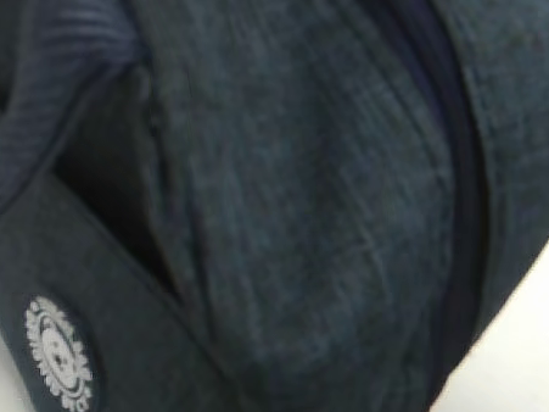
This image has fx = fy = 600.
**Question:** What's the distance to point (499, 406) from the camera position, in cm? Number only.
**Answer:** 25.4

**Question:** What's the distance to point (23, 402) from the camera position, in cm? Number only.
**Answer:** 23.2

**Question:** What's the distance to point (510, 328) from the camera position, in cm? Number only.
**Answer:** 26.8

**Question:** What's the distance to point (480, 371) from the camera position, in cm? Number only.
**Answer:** 25.9

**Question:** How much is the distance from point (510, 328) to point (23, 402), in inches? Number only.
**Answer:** 7.9

